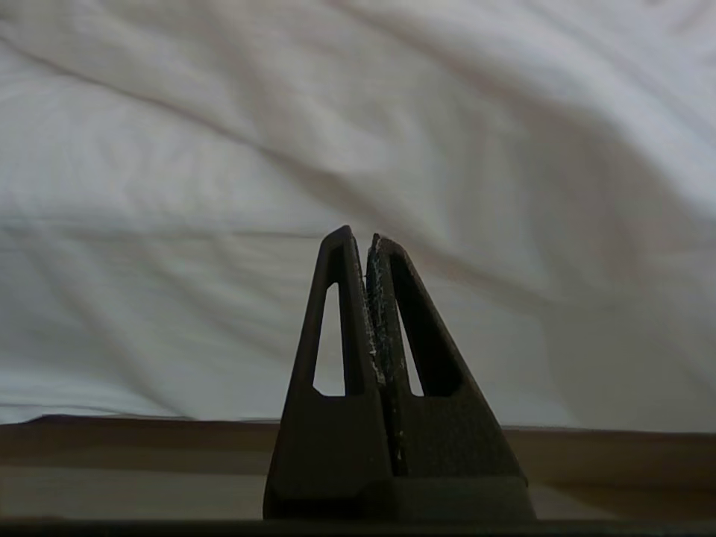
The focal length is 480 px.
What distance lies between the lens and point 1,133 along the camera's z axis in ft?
1.267

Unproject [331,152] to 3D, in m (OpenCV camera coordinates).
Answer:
(-0.018, -0.077, 0.322)

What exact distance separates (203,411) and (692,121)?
434 millimetres

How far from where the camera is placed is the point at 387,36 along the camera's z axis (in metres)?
0.307

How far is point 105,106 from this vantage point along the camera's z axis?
15.94 inches

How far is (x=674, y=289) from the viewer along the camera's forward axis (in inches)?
10.52

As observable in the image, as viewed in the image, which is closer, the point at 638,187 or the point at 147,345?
the point at 638,187

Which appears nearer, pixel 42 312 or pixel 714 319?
pixel 714 319

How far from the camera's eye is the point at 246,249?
14.66 inches

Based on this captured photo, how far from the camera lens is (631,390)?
0.363m

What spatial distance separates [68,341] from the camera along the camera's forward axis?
17.19 inches

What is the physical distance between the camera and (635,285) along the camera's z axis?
290mm

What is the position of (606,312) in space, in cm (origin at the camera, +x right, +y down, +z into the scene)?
(16.8, 3.0, 33.7)

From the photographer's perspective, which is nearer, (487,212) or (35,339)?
(487,212)

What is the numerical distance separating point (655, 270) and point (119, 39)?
448mm

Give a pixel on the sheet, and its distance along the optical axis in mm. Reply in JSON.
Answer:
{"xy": [37, 283], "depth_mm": 396}

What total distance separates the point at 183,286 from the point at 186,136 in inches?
4.80

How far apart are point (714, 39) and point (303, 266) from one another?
347 mm
